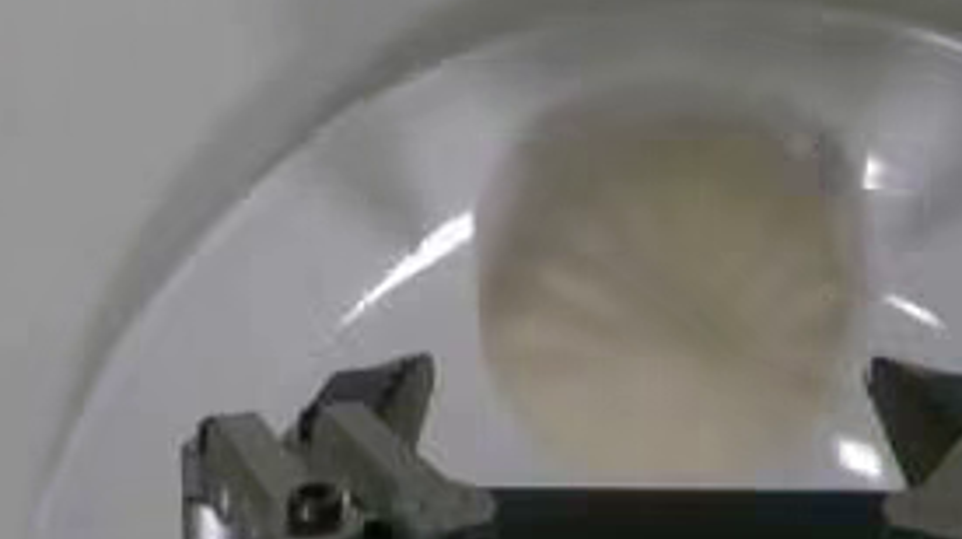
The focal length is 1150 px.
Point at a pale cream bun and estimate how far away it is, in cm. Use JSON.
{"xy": [669, 274], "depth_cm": 26.4}
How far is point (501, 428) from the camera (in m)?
0.267
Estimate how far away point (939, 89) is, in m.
0.249
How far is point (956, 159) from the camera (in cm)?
25.4
